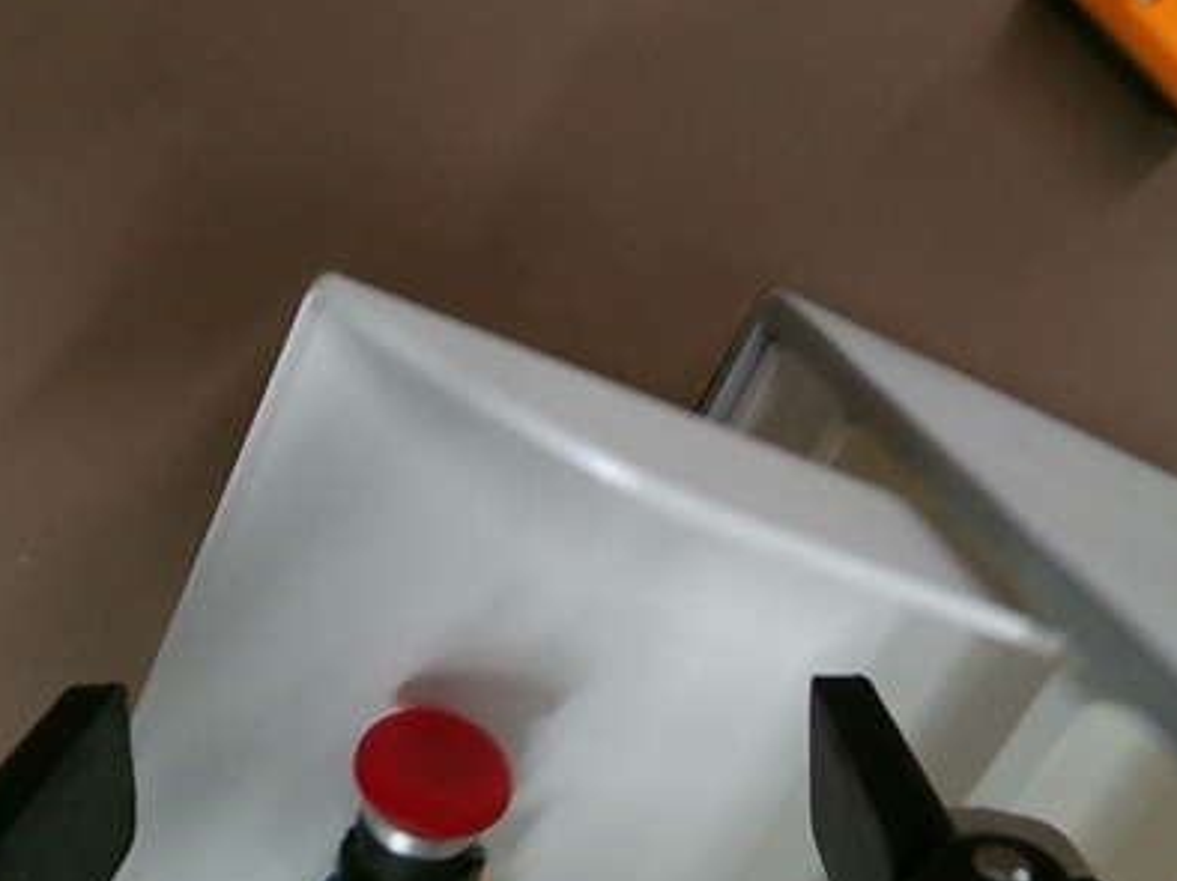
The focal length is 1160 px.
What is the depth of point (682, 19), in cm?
39.7
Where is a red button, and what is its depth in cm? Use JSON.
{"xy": [431, 774], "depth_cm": 28.1}
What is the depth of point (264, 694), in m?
0.289
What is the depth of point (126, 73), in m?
0.386
